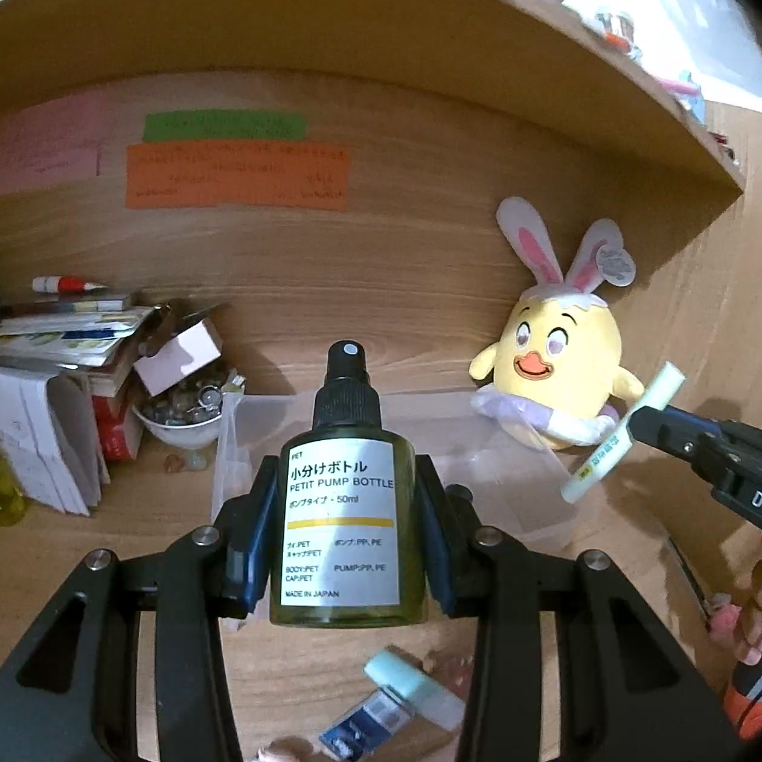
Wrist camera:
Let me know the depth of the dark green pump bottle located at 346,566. approximately 7.6 cm
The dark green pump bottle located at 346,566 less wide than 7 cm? yes
